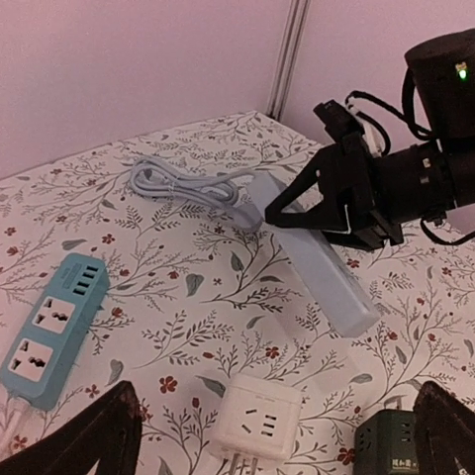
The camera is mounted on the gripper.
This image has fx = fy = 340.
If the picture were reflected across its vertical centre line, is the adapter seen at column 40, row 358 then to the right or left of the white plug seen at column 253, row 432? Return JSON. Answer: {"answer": "right"}
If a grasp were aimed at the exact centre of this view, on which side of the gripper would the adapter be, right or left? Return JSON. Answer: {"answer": "left"}
